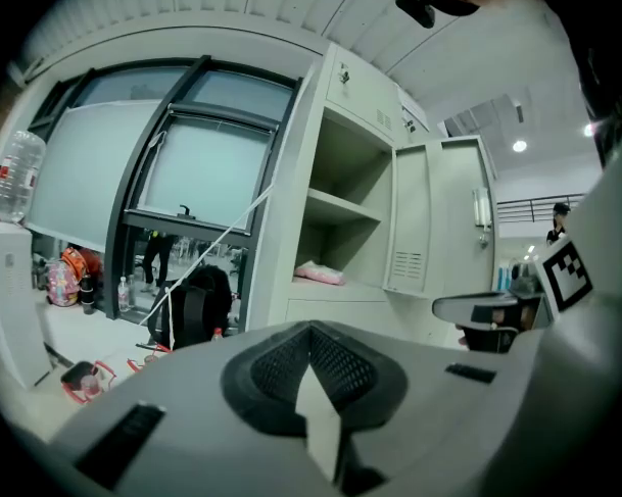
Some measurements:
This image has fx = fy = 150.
the spot at column 201, row 135 to the spot at column 338, row 244 dist (cm): 116.7
the spot at column 185, row 170 depth from viewpoint (cm): 76.1
the spot at column 307, row 245 z distance from camera (cm): 72.5
the spot at column 201, row 135 vs the spot at column 398, row 301 nearer: spot at column 398, row 301
